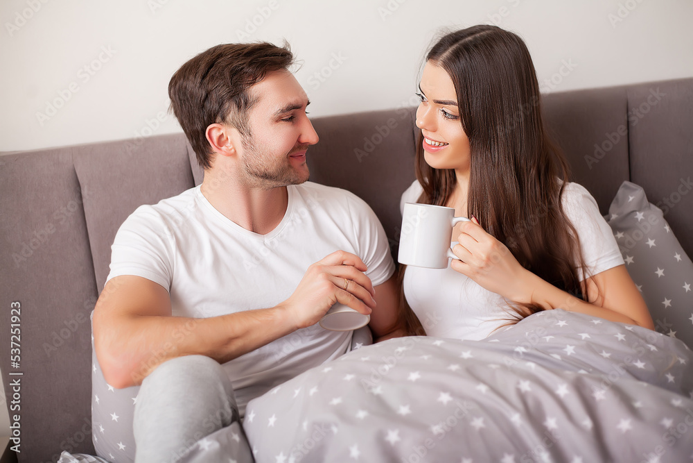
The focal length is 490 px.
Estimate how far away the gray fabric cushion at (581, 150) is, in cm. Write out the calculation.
Edge pixels: (602, 88), (602, 214)
Physical size: about 37.1 cm
Size in the image = 214 - 88 = 126 px
Distance = focal length * physical size / size in the image = 490 * 37.1 / 126 = 144.3 cm
